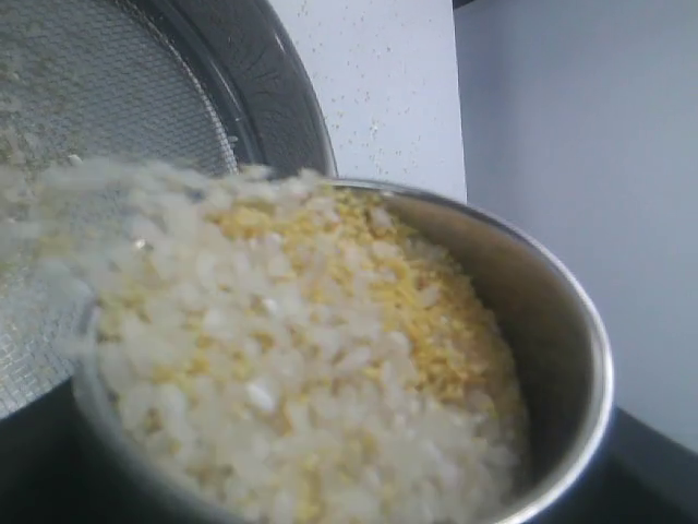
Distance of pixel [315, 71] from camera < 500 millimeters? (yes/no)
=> yes
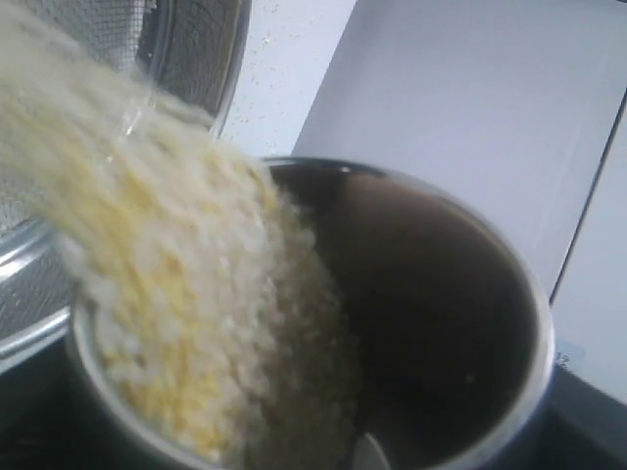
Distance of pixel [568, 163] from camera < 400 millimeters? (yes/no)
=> no
